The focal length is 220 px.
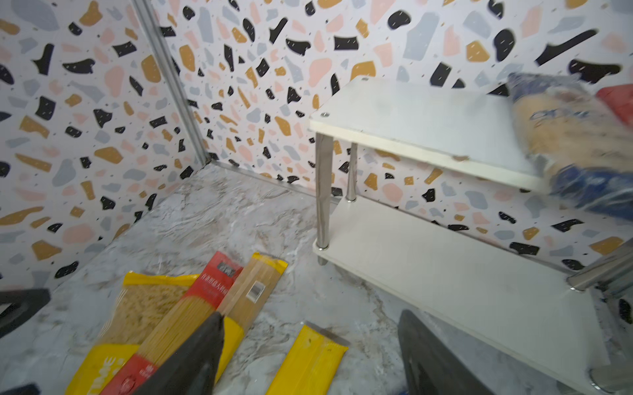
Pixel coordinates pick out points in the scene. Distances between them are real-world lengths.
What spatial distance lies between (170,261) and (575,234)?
933mm

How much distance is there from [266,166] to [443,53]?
1.842 ft

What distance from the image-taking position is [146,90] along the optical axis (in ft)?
2.098

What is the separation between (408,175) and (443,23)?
300mm

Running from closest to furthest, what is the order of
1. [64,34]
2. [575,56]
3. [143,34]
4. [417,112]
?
[417,112] < [575,56] < [64,34] < [143,34]

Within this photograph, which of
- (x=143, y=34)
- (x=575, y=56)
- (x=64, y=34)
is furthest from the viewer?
(x=143, y=34)

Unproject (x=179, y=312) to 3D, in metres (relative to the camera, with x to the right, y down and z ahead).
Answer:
(-0.245, 0.202, 0.412)

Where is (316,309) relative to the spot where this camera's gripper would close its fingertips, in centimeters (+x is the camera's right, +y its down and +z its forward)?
(1.1, 17.2, 37.1)

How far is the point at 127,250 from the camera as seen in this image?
1.892 ft

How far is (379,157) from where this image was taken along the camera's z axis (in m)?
0.575

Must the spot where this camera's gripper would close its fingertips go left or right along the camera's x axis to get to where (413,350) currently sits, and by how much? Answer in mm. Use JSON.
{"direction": "right", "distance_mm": 38}

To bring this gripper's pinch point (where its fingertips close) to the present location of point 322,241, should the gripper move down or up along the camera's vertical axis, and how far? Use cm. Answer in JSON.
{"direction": "down", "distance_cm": 4.0}

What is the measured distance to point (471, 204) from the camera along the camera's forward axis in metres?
0.547

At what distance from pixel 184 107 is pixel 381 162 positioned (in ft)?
2.142

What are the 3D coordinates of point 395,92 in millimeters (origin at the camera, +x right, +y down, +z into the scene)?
(135, -156, 356)

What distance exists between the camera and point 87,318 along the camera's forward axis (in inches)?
18.26

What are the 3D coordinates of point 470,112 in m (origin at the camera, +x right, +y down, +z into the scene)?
(0.214, -0.106, 0.298)

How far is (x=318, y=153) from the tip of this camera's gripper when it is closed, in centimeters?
26.7

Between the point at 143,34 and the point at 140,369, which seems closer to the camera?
the point at 140,369

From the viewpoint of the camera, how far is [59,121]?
50.1 centimetres

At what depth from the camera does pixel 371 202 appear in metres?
0.586

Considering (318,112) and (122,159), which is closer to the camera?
(318,112)

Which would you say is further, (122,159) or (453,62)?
(122,159)

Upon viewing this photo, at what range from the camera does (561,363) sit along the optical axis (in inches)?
13.37

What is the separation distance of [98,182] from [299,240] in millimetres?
557

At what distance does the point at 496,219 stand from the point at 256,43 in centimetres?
70.4

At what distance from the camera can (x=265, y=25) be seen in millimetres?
496
